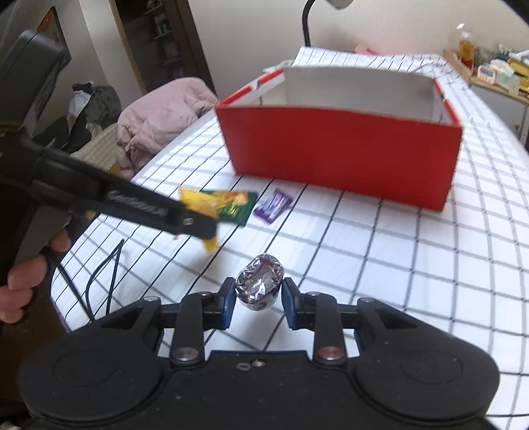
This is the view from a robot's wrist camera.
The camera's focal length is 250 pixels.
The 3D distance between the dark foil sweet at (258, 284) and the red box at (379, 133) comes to 193 mm.
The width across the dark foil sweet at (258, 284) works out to 31 mm.
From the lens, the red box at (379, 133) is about 216 mm away.
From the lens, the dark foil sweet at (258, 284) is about 133 mm away.
